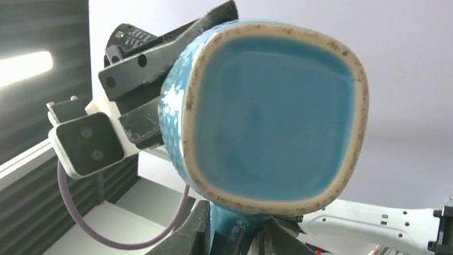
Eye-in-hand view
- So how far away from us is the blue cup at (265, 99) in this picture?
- 8.0 cm
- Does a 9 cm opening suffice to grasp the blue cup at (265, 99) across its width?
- yes
